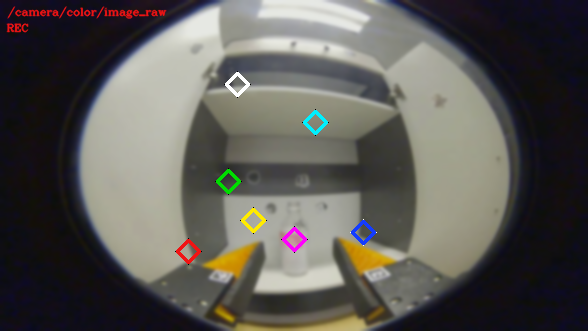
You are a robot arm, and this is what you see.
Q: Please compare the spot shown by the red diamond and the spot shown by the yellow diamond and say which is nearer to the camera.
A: The spot shown by the red diamond
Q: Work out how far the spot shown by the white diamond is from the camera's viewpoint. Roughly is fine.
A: Approximately 44cm
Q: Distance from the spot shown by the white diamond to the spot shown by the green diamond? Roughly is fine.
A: Approximately 41cm
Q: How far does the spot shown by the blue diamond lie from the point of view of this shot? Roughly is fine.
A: Approximately 48cm
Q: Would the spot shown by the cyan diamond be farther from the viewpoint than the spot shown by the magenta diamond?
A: Yes
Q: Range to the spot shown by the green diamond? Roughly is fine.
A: Approximately 49cm
